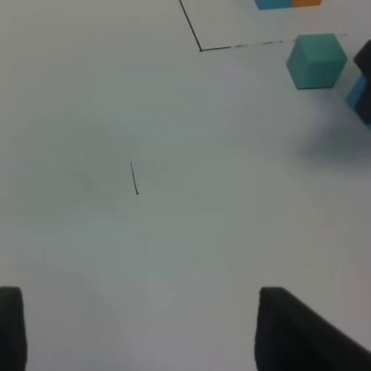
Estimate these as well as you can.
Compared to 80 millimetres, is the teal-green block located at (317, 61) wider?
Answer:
Nope
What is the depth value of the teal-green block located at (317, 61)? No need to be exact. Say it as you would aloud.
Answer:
Four hundred thirty-six millimetres
